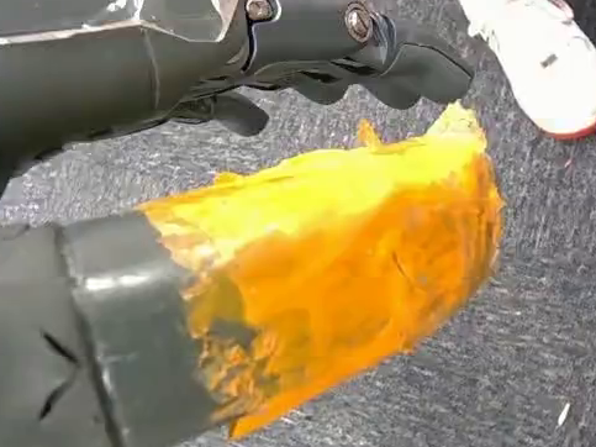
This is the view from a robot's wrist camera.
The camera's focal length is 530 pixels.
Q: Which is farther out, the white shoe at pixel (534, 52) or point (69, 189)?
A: point (69, 189)
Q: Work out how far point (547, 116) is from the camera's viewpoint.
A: 646 millimetres
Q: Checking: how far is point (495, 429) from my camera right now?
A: 598 millimetres
